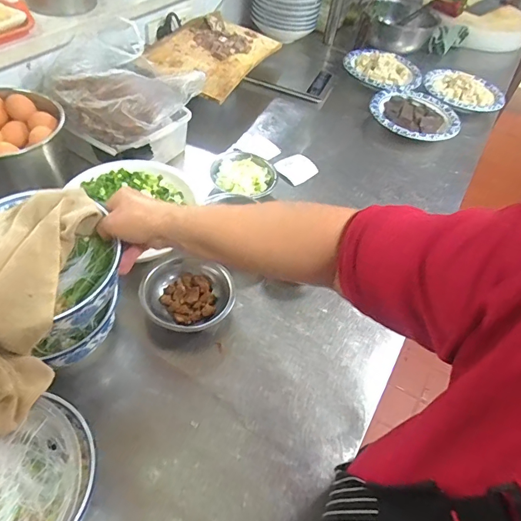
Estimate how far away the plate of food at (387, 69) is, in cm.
114.7
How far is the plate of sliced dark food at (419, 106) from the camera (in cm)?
101.9
